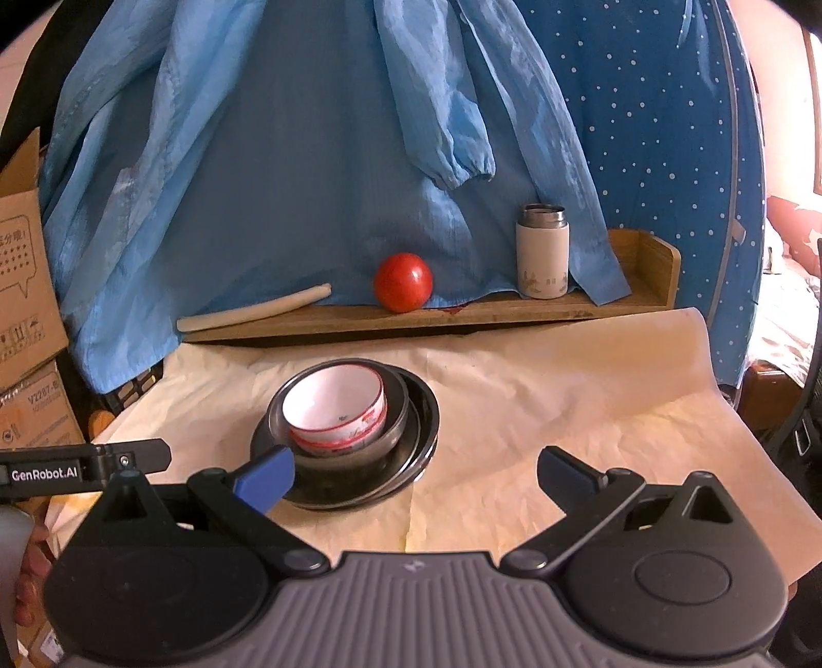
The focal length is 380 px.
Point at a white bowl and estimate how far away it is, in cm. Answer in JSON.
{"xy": [335, 404], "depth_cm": 30.5}
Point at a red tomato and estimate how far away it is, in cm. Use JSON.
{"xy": [404, 281], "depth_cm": 41.4}
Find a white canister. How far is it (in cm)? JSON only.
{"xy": [543, 226], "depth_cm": 38.7}
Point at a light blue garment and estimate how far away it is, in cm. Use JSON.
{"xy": [221, 179], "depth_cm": 40.4}
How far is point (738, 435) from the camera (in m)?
0.272
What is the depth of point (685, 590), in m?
0.039
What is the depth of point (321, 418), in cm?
29.3
